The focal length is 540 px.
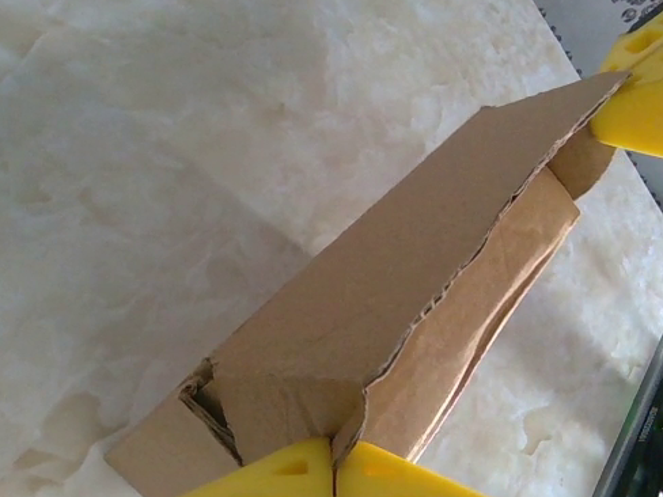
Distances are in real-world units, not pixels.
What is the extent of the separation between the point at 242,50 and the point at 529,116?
0.753ft

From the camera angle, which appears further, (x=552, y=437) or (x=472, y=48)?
(x=472, y=48)

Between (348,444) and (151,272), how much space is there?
0.206 metres

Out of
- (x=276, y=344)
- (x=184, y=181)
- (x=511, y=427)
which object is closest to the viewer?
(x=276, y=344)

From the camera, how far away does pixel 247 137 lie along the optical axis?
0.322 metres

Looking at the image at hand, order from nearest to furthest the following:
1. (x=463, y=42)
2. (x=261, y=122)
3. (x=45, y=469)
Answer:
(x=45, y=469), (x=261, y=122), (x=463, y=42)

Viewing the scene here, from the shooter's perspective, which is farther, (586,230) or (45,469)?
(586,230)

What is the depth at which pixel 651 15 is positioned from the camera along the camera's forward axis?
18.6cm

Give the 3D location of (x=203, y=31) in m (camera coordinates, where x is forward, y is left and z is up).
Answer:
(0.327, 0.077, 0.130)

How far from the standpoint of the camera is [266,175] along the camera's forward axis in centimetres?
32.1

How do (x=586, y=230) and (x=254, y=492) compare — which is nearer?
(x=254, y=492)

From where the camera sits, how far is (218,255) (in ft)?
0.942

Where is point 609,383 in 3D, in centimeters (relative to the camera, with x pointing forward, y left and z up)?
(44.6, -23.6, -11.5)

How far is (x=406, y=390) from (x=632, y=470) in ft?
1.276

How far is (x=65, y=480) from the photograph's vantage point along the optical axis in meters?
0.218

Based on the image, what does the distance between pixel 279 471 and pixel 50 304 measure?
0.198 meters

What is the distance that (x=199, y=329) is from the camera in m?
0.269

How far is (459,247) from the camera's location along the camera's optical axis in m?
0.109

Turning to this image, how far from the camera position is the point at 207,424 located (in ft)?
0.411

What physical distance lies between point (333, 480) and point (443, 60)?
43.4 centimetres

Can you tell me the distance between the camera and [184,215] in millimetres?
284

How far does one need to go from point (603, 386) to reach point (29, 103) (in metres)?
0.455

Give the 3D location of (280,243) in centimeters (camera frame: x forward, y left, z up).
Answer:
(31.1, 3.0, 0.2)
